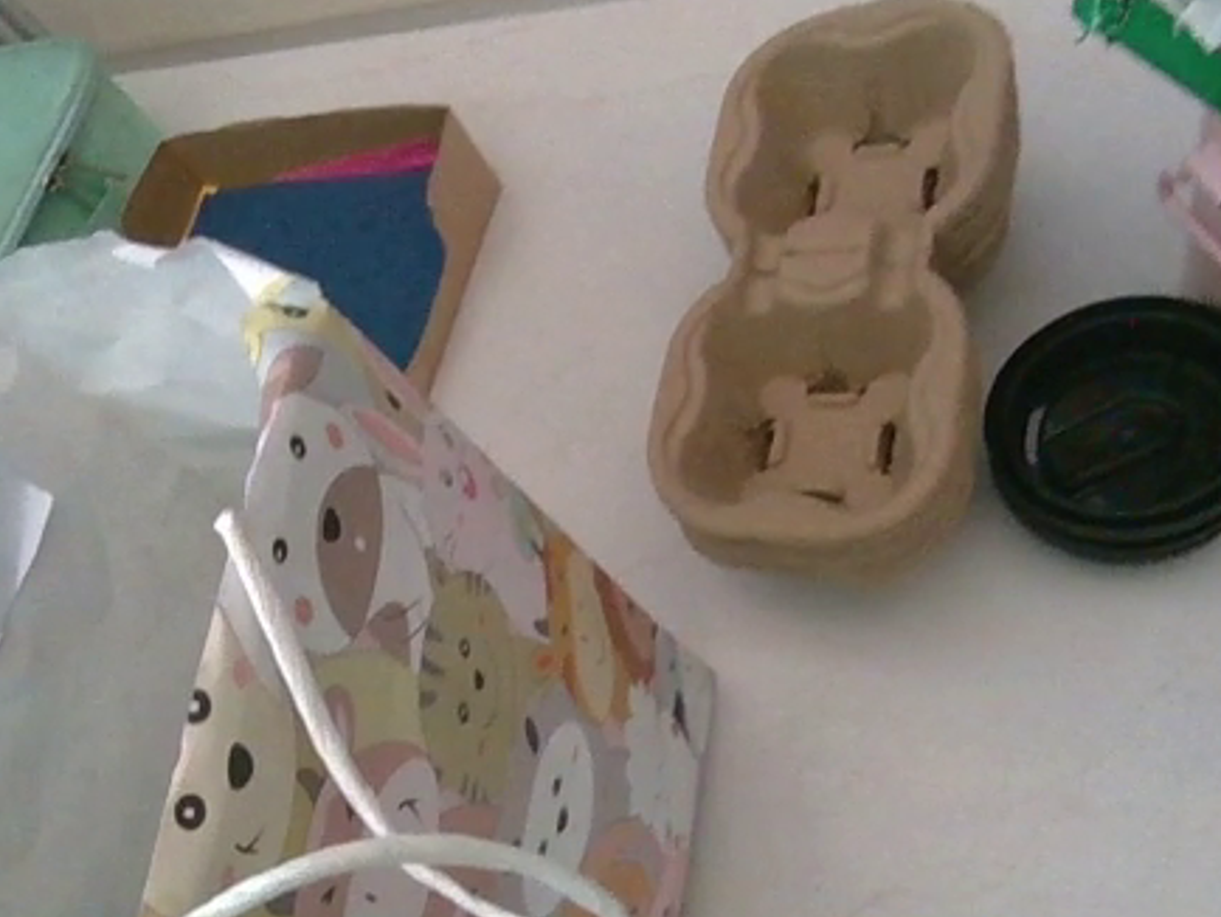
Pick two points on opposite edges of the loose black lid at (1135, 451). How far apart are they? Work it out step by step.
True size ≈ 9.3 cm
Opposite edges: (1135, 296), (1135, 563)
Apparent size = 563 - 296 = 267 px
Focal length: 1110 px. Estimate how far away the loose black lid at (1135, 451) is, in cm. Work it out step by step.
Depth = focal length × true size / apparent size = 1110 × 9.3 / 267 = 38.7 cm
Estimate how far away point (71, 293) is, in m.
0.266
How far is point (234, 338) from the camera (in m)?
0.256
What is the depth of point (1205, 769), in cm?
35.4
